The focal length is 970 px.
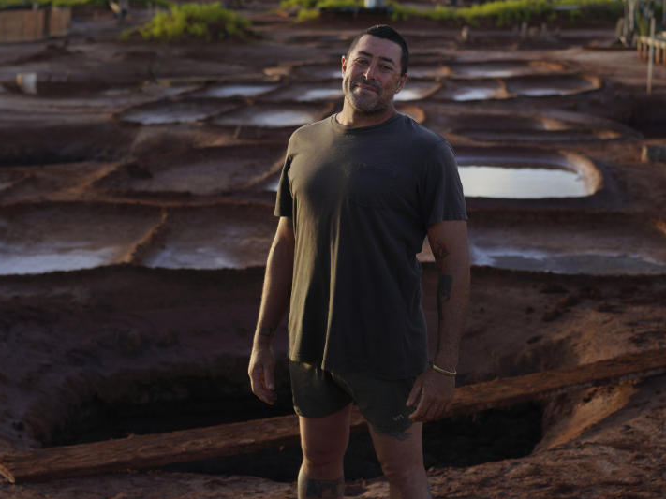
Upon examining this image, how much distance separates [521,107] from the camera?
537 inches

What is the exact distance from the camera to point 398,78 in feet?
8.84

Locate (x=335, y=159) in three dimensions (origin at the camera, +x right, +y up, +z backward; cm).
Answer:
(1, 24, -264)

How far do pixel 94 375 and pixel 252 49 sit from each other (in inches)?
686

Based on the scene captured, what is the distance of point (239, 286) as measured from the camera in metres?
6.89

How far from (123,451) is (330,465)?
169cm

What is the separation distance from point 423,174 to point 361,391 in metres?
0.62

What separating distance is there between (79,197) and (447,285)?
23.0 feet

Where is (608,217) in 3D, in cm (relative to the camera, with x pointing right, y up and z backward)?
(238, 28, -849)

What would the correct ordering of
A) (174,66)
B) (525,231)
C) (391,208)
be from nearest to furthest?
(391,208)
(525,231)
(174,66)

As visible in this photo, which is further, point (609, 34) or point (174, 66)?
point (609, 34)

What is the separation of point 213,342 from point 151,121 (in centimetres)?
760

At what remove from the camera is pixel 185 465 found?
17.2ft

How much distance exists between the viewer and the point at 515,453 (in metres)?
5.36

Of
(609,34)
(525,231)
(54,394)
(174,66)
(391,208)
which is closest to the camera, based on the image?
(391,208)

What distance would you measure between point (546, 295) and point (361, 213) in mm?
4298

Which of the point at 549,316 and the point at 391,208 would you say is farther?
the point at 549,316

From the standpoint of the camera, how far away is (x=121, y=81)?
1664 cm

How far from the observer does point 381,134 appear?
2.63 meters

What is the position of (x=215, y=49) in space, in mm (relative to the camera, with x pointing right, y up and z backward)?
(-2696, 4616, -22307)

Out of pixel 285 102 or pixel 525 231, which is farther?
pixel 285 102

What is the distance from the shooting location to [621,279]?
676 centimetres

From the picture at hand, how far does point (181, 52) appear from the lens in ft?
70.4
